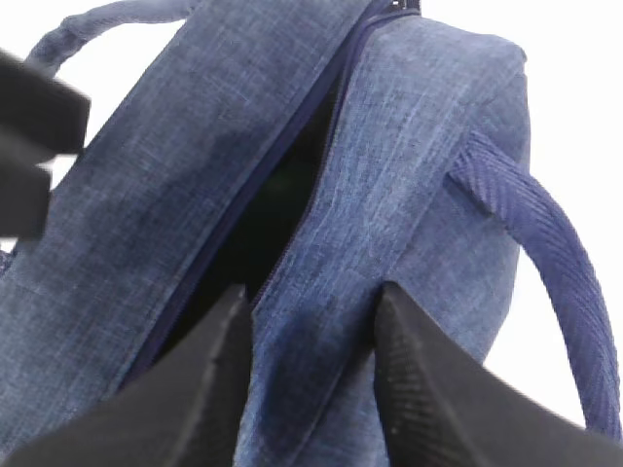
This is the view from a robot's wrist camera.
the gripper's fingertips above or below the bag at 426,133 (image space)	below
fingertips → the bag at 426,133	2 inches
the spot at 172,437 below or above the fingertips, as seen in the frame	below
